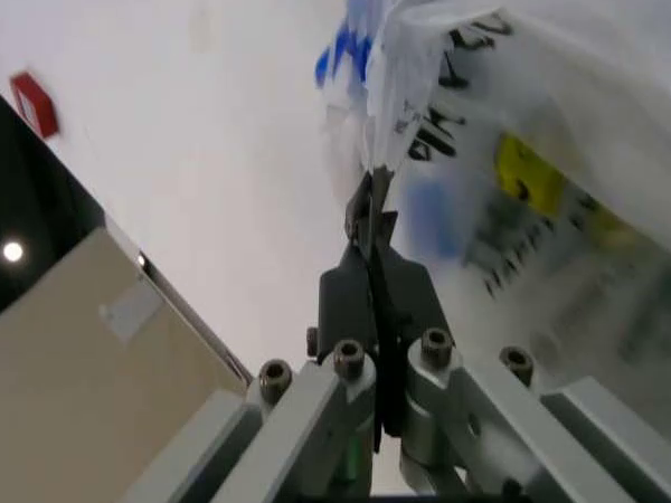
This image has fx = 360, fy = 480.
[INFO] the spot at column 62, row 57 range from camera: 2.4 feet
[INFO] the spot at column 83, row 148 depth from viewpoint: 2.8 feet
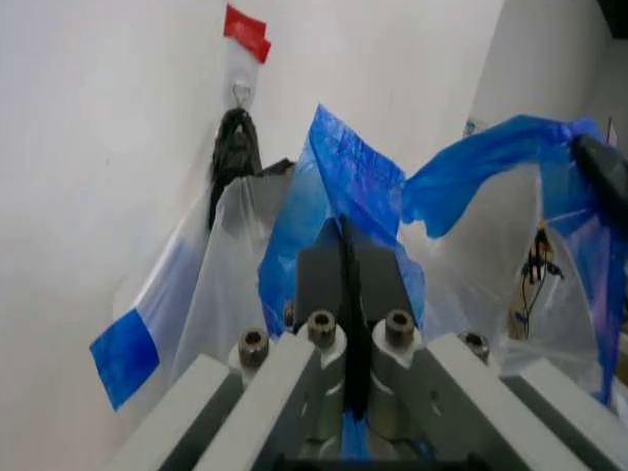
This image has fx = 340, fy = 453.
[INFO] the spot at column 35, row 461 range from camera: 1.2 feet
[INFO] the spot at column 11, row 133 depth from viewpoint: 1.0 feet
